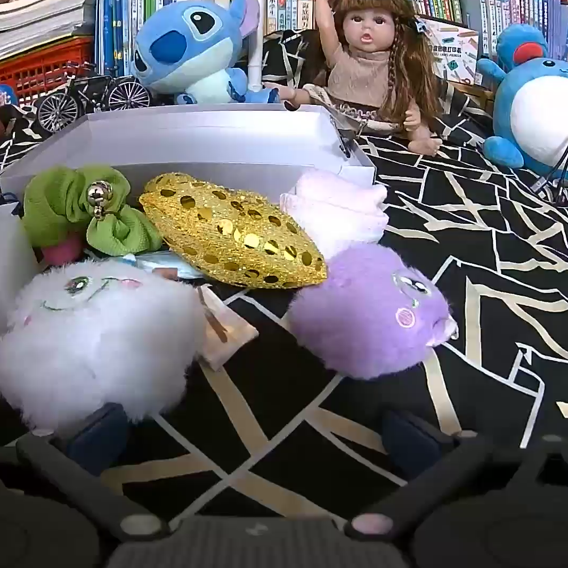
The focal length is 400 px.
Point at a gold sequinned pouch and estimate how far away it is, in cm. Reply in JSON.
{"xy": [236, 237], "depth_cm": 14.8}
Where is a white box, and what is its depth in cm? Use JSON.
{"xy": [209, 135], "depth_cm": 40.4}
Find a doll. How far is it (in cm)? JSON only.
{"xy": [369, 65], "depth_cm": 42.0}
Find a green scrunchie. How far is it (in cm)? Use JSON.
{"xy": [82, 210], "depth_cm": 19.4}
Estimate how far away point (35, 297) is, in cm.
15.0
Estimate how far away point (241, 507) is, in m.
0.12
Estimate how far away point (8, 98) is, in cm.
48.8
